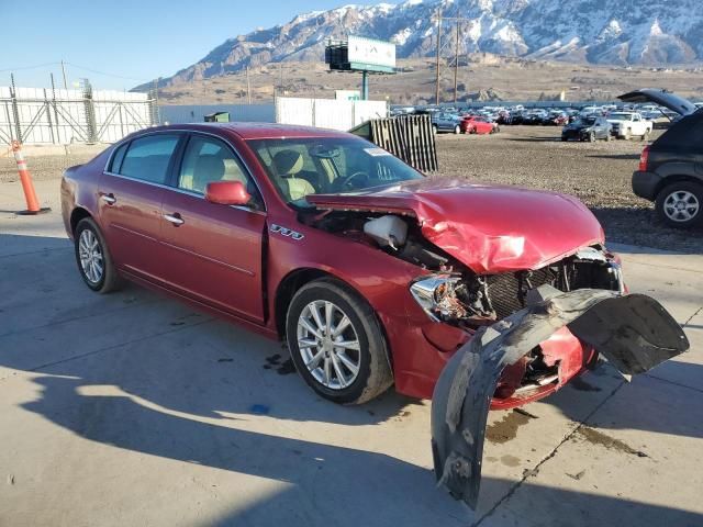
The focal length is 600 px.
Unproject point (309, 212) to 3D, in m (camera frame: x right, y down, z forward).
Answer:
(-0.26, -0.31, 3.70)

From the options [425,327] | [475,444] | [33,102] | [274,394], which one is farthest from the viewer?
[33,102]

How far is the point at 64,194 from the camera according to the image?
5.79m

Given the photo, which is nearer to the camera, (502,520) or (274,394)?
(502,520)

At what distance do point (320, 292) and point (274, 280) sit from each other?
436mm

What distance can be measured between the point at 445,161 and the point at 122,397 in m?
17.3

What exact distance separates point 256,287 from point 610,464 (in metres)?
2.25

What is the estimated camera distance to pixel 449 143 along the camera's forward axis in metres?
31.8

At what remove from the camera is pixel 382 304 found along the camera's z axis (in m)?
3.18

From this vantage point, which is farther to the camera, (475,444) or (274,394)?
(274,394)

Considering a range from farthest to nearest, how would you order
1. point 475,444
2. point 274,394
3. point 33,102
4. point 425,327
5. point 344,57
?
point 344,57
point 33,102
point 274,394
point 425,327
point 475,444

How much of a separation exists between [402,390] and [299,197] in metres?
1.45

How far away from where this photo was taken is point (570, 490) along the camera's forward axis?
2807 mm

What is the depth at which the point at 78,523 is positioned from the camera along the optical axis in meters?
2.61

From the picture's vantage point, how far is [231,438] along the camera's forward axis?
3230 millimetres

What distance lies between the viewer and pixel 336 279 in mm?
3420

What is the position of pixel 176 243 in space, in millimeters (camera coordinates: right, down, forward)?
(-1282, -149, 4402)

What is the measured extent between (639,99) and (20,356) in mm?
8433

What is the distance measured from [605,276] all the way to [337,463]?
1954 millimetres

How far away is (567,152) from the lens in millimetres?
24031

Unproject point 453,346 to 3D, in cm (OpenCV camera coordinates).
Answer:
(50, 41, 299)

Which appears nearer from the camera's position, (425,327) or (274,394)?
(425,327)

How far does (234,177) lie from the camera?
13.5ft
